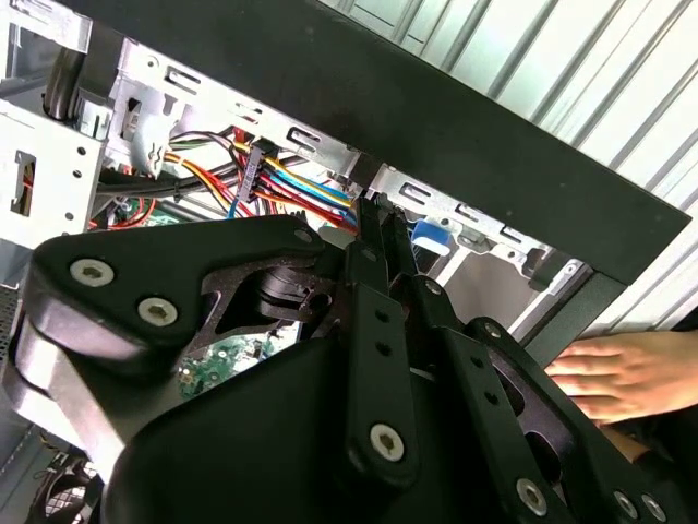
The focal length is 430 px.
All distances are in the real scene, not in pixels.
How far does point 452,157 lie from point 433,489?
0.117m

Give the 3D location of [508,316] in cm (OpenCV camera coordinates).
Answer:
(8.2, 2.8, 21.8)

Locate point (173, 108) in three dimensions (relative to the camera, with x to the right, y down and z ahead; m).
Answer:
(-0.103, -0.090, 0.255)

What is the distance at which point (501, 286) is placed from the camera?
261 millimetres

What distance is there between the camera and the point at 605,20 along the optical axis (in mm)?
291

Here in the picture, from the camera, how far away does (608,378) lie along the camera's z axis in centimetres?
41.0

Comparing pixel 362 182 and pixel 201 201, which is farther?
pixel 201 201

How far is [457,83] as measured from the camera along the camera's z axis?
0.143 metres

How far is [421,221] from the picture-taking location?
18.7 centimetres

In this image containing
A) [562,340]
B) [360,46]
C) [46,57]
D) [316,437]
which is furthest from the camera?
[562,340]

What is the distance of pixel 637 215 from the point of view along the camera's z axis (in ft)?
0.555

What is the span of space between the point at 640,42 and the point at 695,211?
158 millimetres

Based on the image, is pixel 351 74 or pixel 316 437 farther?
pixel 351 74

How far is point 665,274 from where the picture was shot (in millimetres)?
396

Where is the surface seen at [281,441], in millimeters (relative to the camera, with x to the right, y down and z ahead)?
(-10, 28, 65)

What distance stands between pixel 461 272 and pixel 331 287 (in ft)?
0.733

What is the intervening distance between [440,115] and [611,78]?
0.794ft

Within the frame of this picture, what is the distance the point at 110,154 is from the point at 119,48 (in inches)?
5.84

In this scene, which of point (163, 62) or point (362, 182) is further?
point (362, 182)

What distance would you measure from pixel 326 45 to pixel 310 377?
0.106 metres

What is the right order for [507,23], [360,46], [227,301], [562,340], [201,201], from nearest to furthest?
[227,301] → [360,46] → [562,340] → [507,23] → [201,201]

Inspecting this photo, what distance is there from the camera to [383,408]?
6.9cm

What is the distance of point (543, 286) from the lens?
0.191 m
